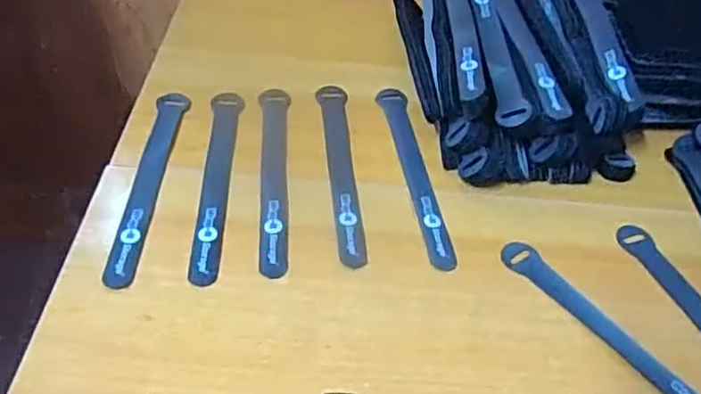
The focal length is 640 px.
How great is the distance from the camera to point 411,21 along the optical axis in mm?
599

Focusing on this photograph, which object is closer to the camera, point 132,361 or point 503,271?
point 132,361

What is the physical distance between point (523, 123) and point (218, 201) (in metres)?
0.24

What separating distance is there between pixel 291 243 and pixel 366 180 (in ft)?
0.28

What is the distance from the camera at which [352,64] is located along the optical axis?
0.59 metres

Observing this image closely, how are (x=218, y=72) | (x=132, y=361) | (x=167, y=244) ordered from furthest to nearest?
(x=218, y=72) → (x=167, y=244) → (x=132, y=361)

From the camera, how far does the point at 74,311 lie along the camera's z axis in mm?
399

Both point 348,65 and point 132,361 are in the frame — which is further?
point 348,65

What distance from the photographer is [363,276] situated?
43.5 centimetres

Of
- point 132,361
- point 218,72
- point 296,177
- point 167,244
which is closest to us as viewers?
point 132,361

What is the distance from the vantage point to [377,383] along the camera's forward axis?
38.2 cm

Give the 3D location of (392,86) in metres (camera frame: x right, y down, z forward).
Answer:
(0.039, -0.101, 0.579)

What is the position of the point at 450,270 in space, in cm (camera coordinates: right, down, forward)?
(7.0, 5.1, 44.4)

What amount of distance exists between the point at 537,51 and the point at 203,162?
287 millimetres

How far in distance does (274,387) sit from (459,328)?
125 mm

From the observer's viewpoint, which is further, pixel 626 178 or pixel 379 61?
pixel 379 61

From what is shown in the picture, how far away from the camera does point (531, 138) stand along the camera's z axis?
493 millimetres

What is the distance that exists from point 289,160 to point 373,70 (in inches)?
5.54

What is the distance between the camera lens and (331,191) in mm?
486

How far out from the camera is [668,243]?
0.48 meters

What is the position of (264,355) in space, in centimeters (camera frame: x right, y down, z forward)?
(-5.3, 9.7, 39.0)

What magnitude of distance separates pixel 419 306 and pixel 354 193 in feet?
0.35

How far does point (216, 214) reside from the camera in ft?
1.52
